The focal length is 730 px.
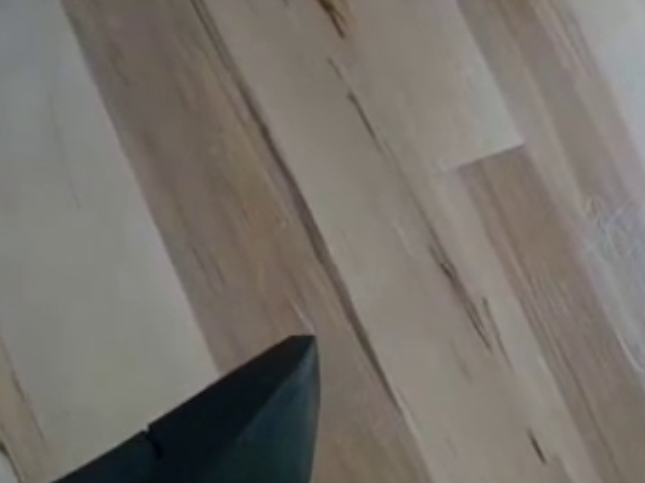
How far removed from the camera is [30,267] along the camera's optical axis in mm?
203

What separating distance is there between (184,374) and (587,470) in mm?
134

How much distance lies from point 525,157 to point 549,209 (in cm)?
2.1

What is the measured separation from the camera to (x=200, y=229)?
21.9 cm

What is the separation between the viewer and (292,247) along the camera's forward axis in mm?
225

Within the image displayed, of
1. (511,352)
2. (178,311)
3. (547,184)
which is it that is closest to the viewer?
(178,311)

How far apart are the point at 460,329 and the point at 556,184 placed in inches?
2.79

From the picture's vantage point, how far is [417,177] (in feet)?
0.80

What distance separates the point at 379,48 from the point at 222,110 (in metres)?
0.06

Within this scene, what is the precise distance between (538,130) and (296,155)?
0.314 ft

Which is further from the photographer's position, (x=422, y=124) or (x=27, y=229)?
(x=422, y=124)

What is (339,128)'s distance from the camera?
0.24 m

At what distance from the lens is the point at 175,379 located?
0.675 ft

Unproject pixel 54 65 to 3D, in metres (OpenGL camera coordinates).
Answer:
(-0.075, 0.050, -0.219)

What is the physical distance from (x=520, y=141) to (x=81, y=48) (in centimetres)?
14.9

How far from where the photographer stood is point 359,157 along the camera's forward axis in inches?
9.46

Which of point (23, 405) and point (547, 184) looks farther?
point (547, 184)

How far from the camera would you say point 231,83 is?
234mm

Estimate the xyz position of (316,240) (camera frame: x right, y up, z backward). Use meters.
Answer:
(-0.001, 0.000, -0.228)

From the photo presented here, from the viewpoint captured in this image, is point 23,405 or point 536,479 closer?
point 23,405

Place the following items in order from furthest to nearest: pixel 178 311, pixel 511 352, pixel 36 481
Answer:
pixel 511 352 → pixel 178 311 → pixel 36 481

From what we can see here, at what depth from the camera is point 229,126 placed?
230 millimetres

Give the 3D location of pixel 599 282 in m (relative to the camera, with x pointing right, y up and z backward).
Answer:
(0.101, -0.015, -0.255)
